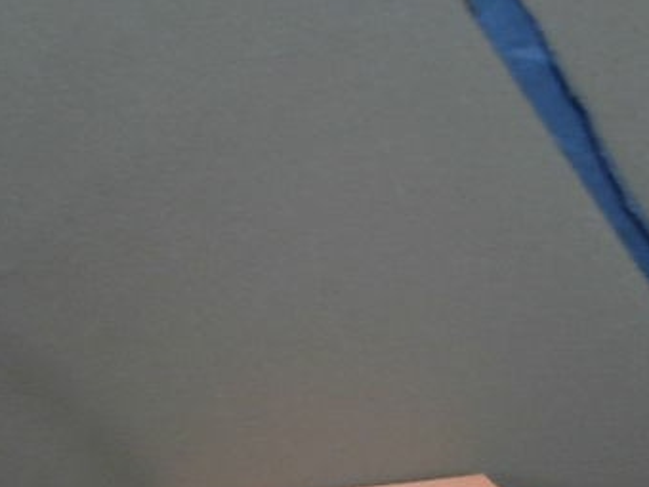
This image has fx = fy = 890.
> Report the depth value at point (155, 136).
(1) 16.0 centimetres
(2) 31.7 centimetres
(1) 16.0 centimetres
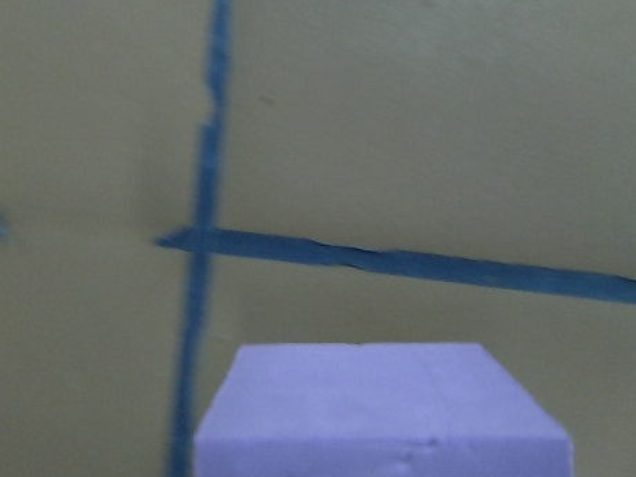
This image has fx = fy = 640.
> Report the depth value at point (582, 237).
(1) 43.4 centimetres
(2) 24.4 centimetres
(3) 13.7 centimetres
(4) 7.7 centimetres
(2) 24.4 centimetres
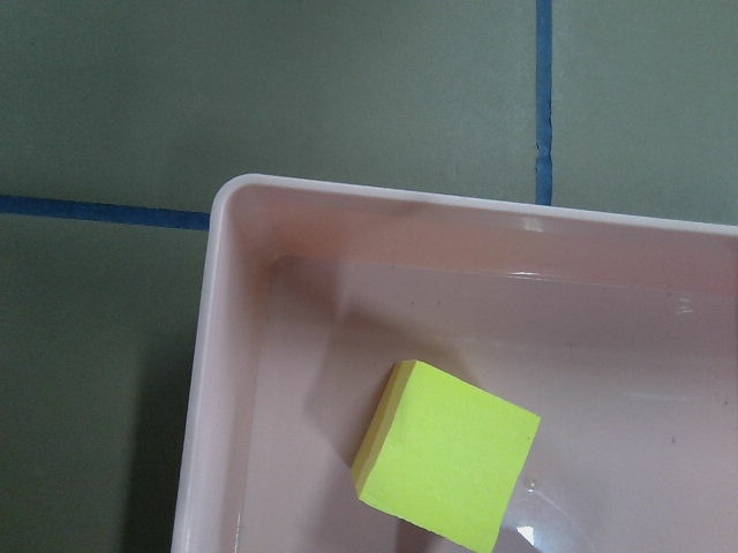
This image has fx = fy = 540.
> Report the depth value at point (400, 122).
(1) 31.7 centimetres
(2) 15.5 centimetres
(1) 31.7 centimetres
